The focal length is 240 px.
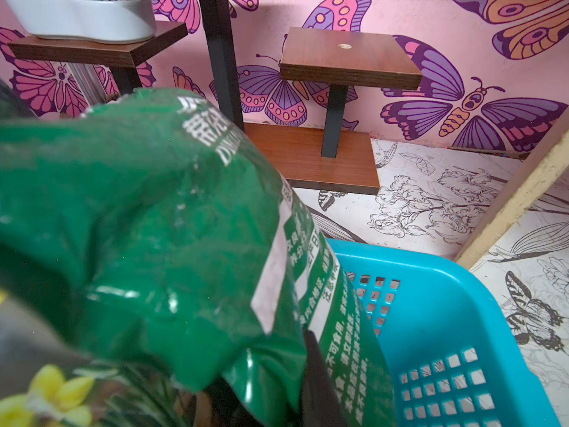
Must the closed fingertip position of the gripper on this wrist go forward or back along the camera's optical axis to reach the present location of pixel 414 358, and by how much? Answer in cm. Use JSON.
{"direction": "forward", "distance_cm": 9.0}

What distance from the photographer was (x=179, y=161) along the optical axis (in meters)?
0.071

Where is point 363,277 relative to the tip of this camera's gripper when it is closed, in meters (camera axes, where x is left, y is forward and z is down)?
(-0.053, 0.075, -0.006)

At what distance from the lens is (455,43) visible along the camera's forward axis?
0.372m

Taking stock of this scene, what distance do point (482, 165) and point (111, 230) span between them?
0.528m

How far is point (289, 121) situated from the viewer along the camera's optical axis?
20.39 inches

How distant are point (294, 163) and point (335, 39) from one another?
0.538 ft

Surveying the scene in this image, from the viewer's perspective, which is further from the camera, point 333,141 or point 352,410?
point 333,141

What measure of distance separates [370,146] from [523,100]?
0.272m

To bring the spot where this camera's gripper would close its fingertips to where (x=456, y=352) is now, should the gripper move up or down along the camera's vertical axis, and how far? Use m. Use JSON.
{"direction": "down", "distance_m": 0.032}

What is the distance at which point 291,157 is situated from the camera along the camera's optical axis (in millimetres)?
392

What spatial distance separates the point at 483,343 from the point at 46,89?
747 mm

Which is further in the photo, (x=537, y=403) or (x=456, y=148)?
(x=456, y=148)

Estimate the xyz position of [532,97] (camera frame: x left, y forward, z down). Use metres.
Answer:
(-0.425, 0.390, -0.184)

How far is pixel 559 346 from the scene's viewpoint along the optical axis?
22.1cm

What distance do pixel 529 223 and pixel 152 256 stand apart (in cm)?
45.4

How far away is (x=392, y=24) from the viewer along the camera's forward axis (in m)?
0.376

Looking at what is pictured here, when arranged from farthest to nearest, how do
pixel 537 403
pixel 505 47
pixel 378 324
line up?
1. pixel 505 47
2. pixel 378 324
3. pixel 537 403

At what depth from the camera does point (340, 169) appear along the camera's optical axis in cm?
37.4

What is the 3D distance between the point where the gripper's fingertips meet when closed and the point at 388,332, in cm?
13.3

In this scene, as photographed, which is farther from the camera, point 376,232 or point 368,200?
point 368,200

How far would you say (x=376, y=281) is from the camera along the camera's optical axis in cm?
17.6

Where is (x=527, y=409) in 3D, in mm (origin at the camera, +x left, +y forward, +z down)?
(-113, 109, 85)

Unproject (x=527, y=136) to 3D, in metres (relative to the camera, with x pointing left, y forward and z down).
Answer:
(-0.452, 0.427, -0.134)

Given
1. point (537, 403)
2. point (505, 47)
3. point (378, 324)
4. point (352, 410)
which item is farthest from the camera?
point (505, 47)

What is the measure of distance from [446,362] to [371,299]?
2.23 inches

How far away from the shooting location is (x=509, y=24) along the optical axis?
0.343 metres
